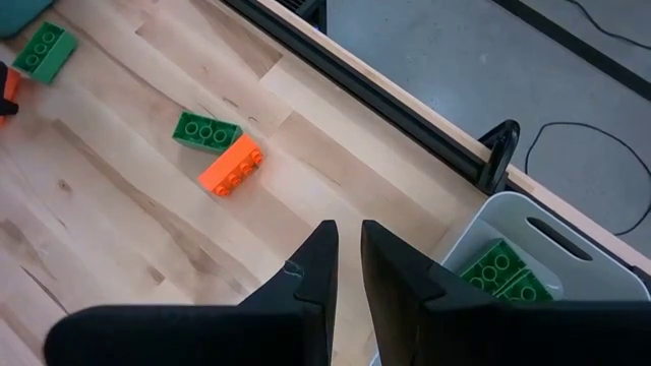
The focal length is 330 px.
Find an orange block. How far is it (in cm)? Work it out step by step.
Position in the image: (229, 171)
Edge pixels: (209, 190), (256, 143)
Span in the image = √((256 − 209)² + (190 − 143)²) = 66 px
Physical span ≈ 6.4 cm
Distance = focal length × physical span ÷ span in the image = 330 × 6.4 ÷ 66 = 32.0 cm
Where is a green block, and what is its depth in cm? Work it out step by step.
Position in the image: (46, 52)
Edge pixels: (29, 75), (62, 29)
Span in the image = √((62 − 29)² + (75 − 29)²) = 57 px
Physical span ≈ 6.4 cm
Distance = focal length × physical span ÷ span in the image = 330 × 6.4 ÷ 57 = 37.1 cm
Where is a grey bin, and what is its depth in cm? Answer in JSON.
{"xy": [577, 279], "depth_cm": 29.3}
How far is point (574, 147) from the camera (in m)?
1.21
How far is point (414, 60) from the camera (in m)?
1.30
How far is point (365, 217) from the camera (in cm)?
34.0
